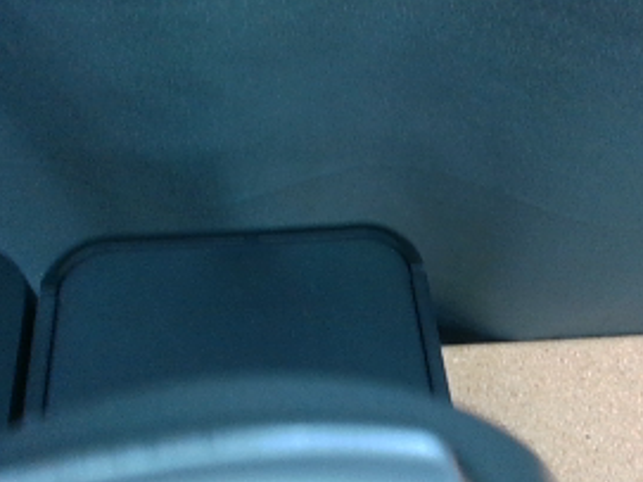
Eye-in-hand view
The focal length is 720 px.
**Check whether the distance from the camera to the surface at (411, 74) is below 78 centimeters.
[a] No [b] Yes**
[b]

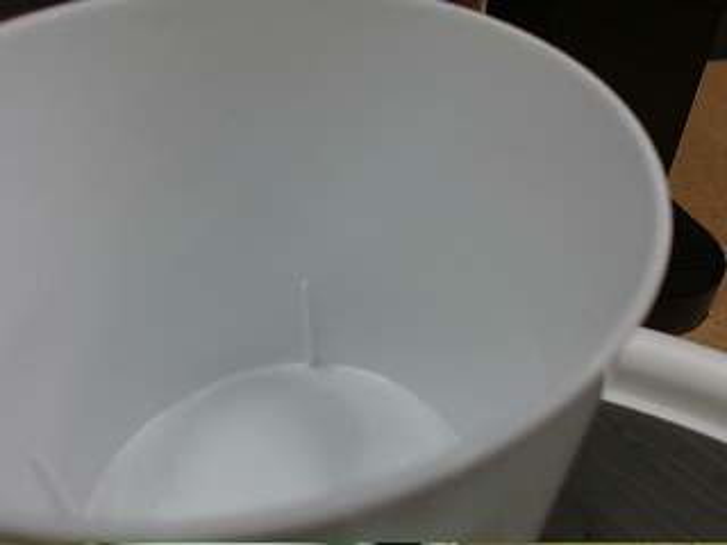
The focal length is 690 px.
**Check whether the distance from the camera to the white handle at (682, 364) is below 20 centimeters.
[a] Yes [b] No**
[a]

